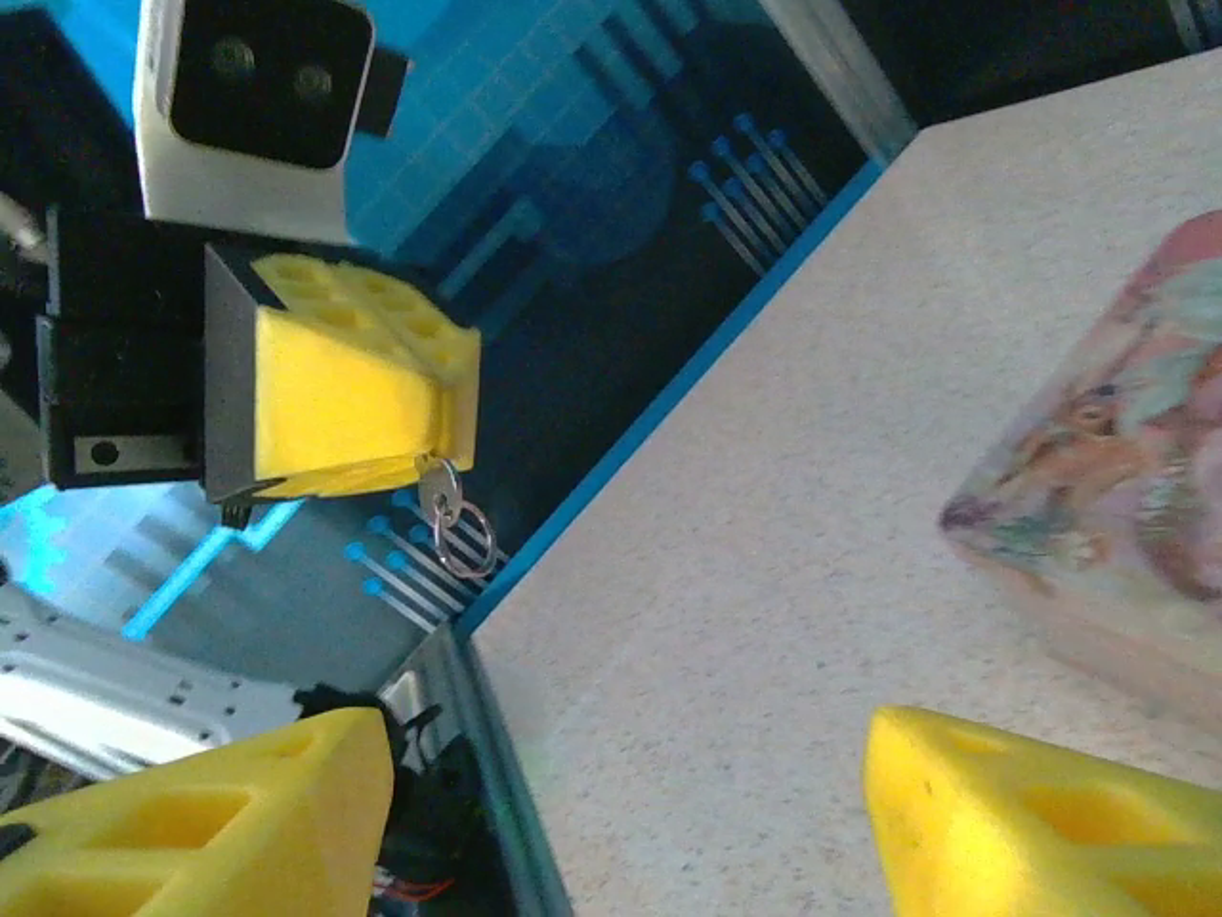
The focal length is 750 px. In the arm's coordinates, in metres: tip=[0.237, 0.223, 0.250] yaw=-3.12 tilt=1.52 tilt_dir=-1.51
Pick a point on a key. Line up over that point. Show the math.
Key: pixel (438, 491)
Going straight down, the gripper lands: below the image
Error right in the image ≈ -0.032 m
Error up in the image ≈ 0.067 m
Image right, in the arm's axes = (cos(yaw), sin(yaw)) = (cos(-3.12), sin(-3.12)) = (-1.000, -0.022)
Image up, in the arm's axes = (-sin(yaw), cos(yaw)) = (0.022, -1.000)
Move = error right · image right + error up · image up = -0.032 · (-1.000, -0.022) + 0.067 · (0.022, -1.000) = (0.033, -0.066) m
Target = tip + move = (0.237, 0.223) + (0.033, -0.066) = (0.270, 0.157) m
Length of the move = √(0.033² + (-0.066)²) = 0.074 m
Lined up already (within 0.02 m)? 0.074 ≥ 0.02, so no
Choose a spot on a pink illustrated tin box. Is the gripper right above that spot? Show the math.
Pink illustrated tin box: pixel (1127, 480)
Going straight down, the gripper lands: below the image
Error right in the image ≈ 0.093 m
Error up in the image ≈ 0.150 m
Image right, in the arm's axes = (cos(yaw), sin(yaw)) = (cos(-3.12), sin(-3.12)) = (-1.000, -0.022)
Image up, in the arm's axes = (-sin(yaw), cos(yaw)) = (0.022, -1.000)
Move = error right · image right + error up · image up = 0.093 · (-1.000, -0.022) + 0.150 · (0.022, -1.000) = (-0.090, -0.152) m
Target = tip + move = (0.237, 0.223) + (-0.090, -0.152) = (0.147, 0.071) m
Length of the move = √((-0.090)² + (-0.152)²) = 0.177 m
Lined up (within 0.02 m)? 0.177 ≥ 0.02, so no
